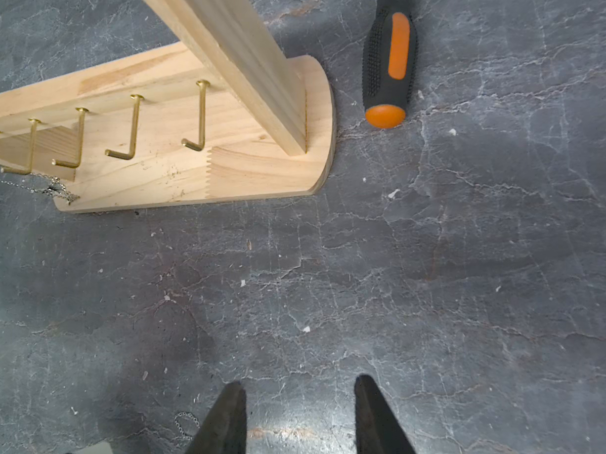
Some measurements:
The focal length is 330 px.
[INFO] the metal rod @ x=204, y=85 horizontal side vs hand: left
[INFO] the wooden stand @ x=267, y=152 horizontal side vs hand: left
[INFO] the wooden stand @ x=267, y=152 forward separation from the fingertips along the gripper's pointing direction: 15.9 centimeters
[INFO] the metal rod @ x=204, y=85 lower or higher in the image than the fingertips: higher
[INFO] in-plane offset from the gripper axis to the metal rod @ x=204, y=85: 4.6 centimeters left and 7.1 centimeters up
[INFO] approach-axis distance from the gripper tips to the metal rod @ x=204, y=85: 10.8 centimeters
